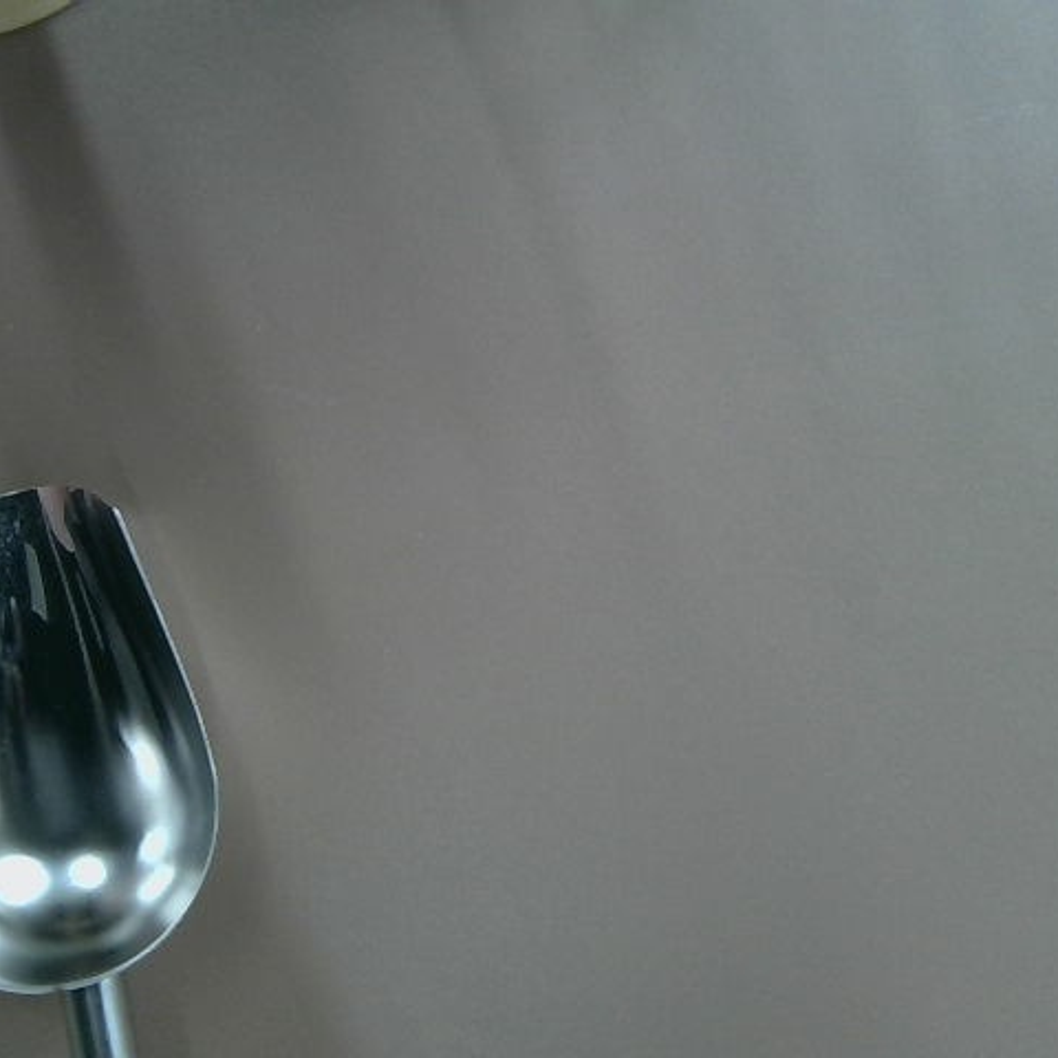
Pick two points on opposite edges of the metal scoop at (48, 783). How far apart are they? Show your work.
Physical size ~ 14.9 cm
Opposite edges: (48, 488), (48, 990)
Apparent size = 990 - 488 = 502 px
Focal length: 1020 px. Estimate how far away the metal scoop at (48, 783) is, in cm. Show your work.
Distance from the camera = focal length * physical size / apparent size = 1020 * 14.9 / 502 = 30.3 cm
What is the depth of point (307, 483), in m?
0.338
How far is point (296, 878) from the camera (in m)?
0.342
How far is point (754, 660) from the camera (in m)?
0.349
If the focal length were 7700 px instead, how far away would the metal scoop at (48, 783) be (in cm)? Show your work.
Distance from the camera = focal length * physical size / apparent size = 7700 * 14.9 / 502 = 228.5 cm
